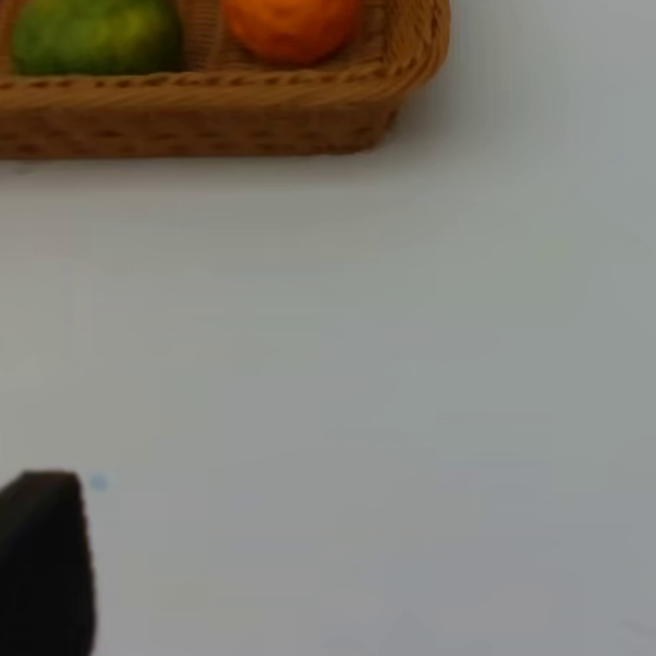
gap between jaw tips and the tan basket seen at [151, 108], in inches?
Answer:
My estimate: 15.5 in.
